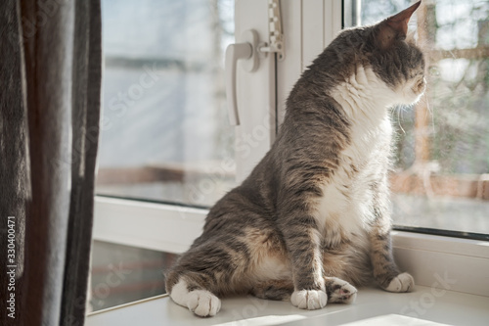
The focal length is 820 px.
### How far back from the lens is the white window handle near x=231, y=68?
112.8 cm

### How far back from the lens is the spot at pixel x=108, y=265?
144.8 cm

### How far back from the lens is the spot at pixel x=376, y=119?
99.7 cm

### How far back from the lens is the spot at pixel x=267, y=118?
115.6 cm

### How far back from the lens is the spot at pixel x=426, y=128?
103.2 cm

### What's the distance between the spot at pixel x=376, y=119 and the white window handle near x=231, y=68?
23.5 cm

